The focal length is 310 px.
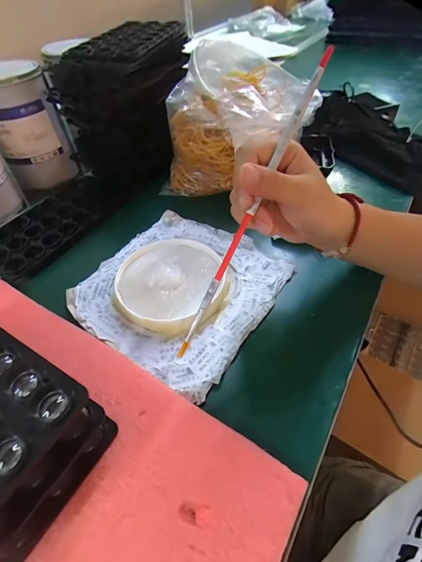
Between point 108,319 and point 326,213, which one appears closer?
point 326,213

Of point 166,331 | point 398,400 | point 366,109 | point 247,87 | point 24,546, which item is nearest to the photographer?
point 24,546

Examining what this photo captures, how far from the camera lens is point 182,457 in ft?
0.750

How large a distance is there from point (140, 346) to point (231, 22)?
1.584 metres

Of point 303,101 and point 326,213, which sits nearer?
point 303,101

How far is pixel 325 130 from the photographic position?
0.516 meters

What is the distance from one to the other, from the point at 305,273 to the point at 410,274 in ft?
0.363

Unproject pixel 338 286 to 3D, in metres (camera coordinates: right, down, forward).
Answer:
(0.144, 0.006, 0.347)

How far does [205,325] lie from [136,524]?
16.5 centimetres

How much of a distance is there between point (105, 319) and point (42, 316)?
0.212ft

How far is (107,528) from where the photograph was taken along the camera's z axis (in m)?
0.202

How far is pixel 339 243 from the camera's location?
0.927 feet

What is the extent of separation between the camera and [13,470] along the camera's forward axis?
0.553ft

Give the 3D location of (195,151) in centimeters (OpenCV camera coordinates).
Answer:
(-2.1, -17.5, 41.5)

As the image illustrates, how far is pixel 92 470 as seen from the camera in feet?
0.740

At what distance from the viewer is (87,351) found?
288mm

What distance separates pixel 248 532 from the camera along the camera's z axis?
0.198m

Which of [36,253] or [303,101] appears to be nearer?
[303,101]

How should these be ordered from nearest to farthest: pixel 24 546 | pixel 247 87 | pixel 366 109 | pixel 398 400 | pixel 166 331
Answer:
pixel 24 546, pixel 166 331, pixel 247 87, pixel 366 109, pixel 398 400

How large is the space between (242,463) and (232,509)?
2.8cm

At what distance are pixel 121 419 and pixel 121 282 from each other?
5.64 inches

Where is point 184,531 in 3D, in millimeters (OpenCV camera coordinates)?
(-18, 163, 199)

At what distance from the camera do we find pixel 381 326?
0.862 meters
